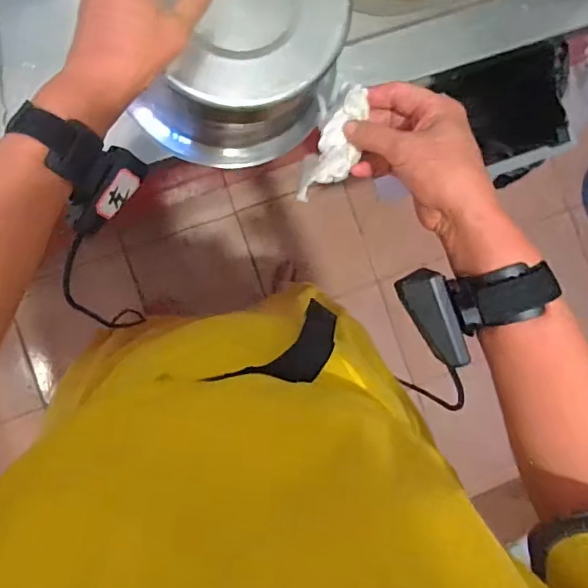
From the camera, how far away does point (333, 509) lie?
0.822 ft

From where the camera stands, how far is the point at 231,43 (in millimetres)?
439

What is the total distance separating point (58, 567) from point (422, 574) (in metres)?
0.146

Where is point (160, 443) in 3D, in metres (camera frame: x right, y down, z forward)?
(-0.071, 0.078, 0.279)

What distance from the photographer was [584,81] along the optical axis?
1.179 metres

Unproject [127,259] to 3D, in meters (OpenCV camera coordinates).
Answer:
(-0.405, -0.087, 1.230)

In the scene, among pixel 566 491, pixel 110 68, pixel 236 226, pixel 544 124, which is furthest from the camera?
pixel 236 226

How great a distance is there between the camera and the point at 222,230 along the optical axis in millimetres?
1288

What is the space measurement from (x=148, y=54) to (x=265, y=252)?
0.982m

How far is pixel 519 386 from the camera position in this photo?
1.214 ft

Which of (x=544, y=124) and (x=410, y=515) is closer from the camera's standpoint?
(x=410, y=515)

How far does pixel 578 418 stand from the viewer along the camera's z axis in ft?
1.144

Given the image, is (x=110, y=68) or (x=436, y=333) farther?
(x=436, y=333)

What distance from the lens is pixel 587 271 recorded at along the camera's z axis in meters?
1.482

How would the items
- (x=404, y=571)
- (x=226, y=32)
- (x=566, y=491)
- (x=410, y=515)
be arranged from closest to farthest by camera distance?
1. (x=404, y=571)
2. (x=410, y=515)
3. (x=566, y=491)
4. (x=226, y=32)

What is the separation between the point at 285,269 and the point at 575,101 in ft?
2.560

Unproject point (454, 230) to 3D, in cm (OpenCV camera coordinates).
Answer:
(11.1, -4.7, 37.2)

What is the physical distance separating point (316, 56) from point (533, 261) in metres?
0.245

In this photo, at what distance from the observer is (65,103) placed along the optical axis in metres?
0.303

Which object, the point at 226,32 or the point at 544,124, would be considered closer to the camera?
the point at 226,32

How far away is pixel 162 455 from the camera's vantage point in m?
0.272

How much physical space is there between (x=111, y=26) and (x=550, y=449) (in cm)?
39.4

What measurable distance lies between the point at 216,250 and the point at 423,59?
0.792 metres
